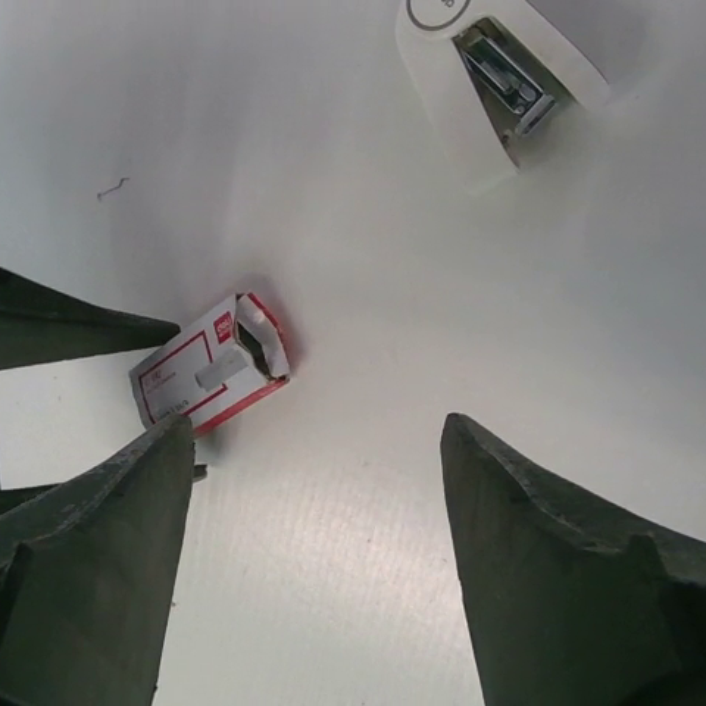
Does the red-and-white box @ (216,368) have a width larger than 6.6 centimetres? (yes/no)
no
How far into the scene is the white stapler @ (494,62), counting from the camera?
That's 17.8 centimetres.
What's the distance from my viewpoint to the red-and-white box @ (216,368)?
Around 24.4 centimetres.
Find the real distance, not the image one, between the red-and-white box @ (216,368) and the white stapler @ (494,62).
Straight line: 14.2 centimetres.
